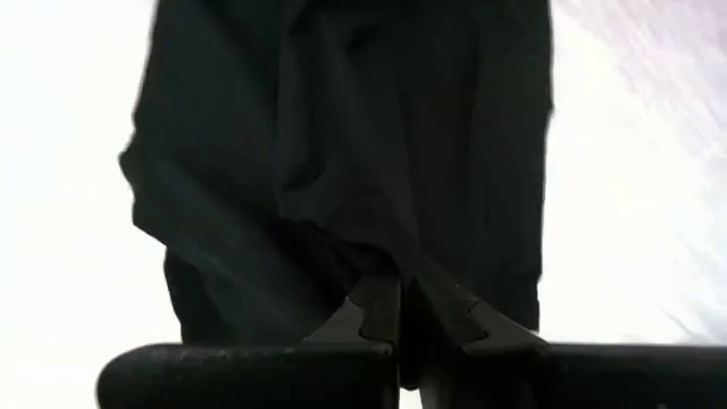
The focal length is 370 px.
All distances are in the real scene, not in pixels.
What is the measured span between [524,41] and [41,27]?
27.1 centimetres

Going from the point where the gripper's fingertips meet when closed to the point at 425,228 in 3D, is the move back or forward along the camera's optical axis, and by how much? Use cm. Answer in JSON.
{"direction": "forward", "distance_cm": 7.0}

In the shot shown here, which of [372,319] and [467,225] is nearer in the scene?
[372,319]

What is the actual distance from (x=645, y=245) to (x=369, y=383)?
23.6cm

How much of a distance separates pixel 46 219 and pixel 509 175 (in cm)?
26.3

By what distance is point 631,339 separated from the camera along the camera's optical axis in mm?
209

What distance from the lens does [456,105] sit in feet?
0.618

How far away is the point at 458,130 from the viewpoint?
0.617ft

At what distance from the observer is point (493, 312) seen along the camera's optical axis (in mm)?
69

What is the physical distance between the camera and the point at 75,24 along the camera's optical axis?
0.681 feet

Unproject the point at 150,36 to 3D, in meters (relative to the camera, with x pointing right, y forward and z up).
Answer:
(-0.111, 0.189, 0.087)

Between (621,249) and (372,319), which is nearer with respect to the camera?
(372,319)

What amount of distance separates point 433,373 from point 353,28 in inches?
6.15

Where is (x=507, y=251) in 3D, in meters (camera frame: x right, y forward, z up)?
(0.076, 0.194, -0.024)

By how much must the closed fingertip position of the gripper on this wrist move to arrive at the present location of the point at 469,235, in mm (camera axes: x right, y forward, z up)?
(43, 79, 3)

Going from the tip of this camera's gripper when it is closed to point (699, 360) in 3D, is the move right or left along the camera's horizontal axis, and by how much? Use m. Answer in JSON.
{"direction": "right", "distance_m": 0.021}

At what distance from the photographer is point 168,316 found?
21.2cm

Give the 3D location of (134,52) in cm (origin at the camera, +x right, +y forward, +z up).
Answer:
(-13.2, 20.9, 8.8)

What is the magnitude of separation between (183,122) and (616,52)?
23.9cm

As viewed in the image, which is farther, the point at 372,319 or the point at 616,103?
the point at 616,103

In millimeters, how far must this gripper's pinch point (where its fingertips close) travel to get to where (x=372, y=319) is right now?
45

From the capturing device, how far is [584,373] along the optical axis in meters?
0.035

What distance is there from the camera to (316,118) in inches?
6.65

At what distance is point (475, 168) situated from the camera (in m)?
0.190

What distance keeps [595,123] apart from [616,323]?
0.378 ft
